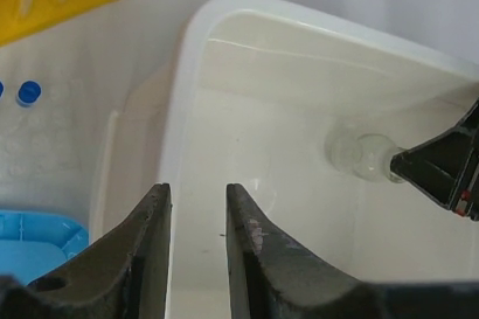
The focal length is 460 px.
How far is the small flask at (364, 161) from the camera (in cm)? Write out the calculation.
True size ≈ 4.7 cm
Edges: (361, 178), (370, 133)
Size in pixels = √((370 - 361)² + (178 - 133)²) = 46 px
Distance = focal length × true size / size in pixels = 460 × 4.7 / 46 = 47.0 cm
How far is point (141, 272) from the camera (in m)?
0.082
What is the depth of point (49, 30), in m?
0.376
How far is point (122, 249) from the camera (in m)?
0.092
